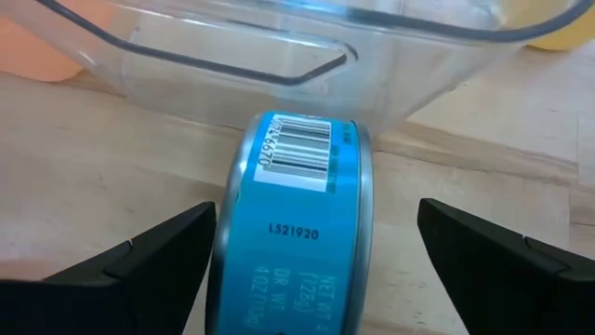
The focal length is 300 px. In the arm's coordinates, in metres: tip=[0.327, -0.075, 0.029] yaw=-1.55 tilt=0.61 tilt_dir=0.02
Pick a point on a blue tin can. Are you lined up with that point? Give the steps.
Blue tin can: pixel (297, 223)
Where the gripper would land if it went straight down: (324, 216)
Gap right in the picture ~ -0.010 m
Gap up in the picture ~ -0.005 m
Picture right, in the arm's axes = (cos(yaw), sin(yaw)) = (cos(-1.55), sin(-1.55)) = (0.021, -1.000)
Picture up, in the arm's axes = (-sin(yaw), cos(yaw)) = (1.000, 0.021)
Move = gap right * picture right + gap up * picture up = -0.010 * (0.021, -1.000) + (-0.005) * (1.000, 0.021) = (-0.005, 0.010) m
New position = tip + move = (0.327, -0.075) + (-0.005, 0.010) = (0.322, -0.065) m
Distance to move = sqrt((-0.005)**2 + 0.010**2) = 0.011 m
Lined up (within 0.02 m)? 0.011 < 0.02, so yes
